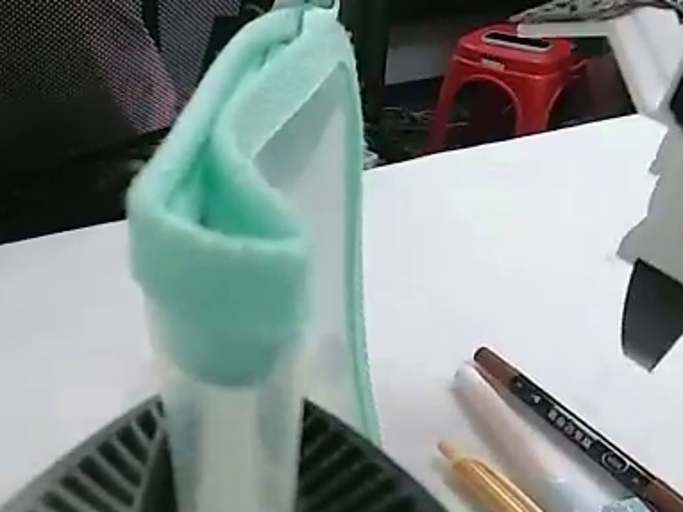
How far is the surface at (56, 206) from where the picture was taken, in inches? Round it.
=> Roughly 28 in.
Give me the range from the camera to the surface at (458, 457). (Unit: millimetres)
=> Around 340 mm.
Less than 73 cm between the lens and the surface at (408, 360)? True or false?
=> True.
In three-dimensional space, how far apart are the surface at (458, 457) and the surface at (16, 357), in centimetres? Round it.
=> ~21 cm
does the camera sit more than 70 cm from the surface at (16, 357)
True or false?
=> False.
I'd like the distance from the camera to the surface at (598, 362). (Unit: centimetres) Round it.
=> About 41 cm.
